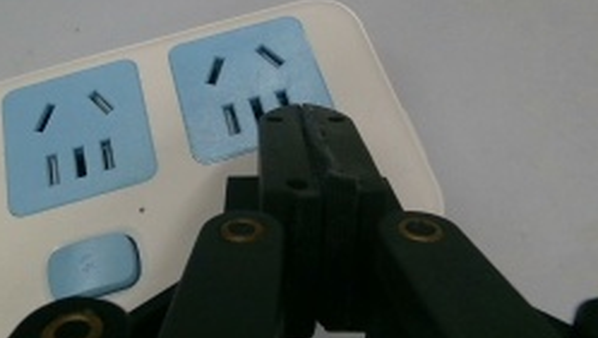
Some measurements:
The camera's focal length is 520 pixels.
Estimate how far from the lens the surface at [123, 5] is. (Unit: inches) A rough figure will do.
7
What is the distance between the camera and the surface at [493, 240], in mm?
138
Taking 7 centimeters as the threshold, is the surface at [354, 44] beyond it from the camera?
Yes.
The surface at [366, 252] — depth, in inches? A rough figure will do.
3
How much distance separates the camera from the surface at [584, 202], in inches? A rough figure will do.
6
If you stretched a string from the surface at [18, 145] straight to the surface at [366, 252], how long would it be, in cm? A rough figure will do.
9
